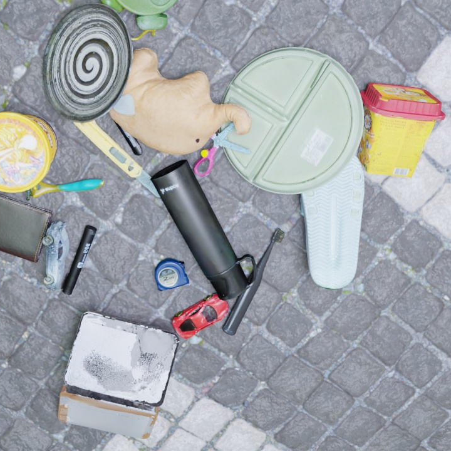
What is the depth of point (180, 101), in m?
0.849
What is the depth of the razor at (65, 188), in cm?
95.5
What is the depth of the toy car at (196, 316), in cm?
102.8
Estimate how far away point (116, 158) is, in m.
0.942
